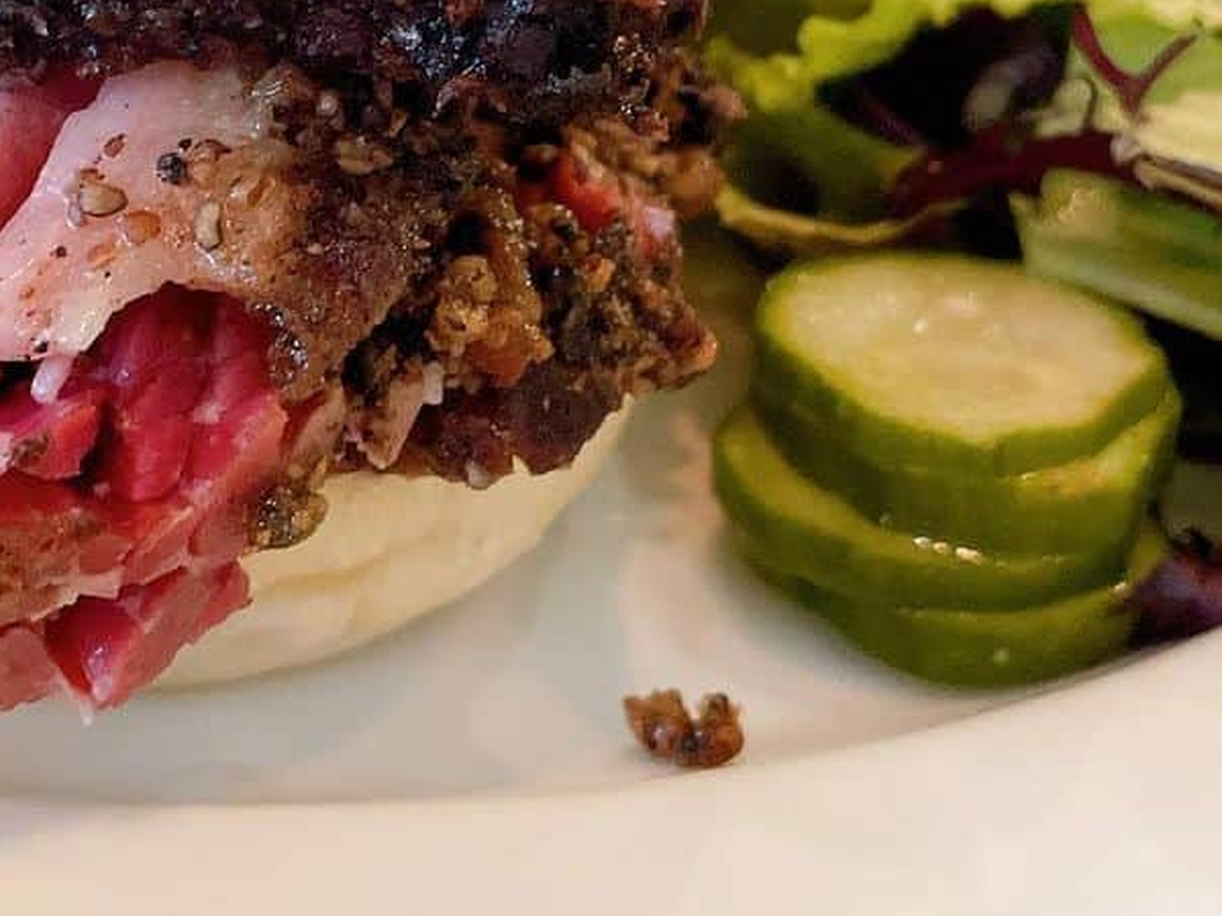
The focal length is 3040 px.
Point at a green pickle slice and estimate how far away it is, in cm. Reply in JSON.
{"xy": [992, 496], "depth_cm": 23.7}
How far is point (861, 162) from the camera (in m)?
0.284
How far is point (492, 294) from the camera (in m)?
0.225
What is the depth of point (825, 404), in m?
0.247
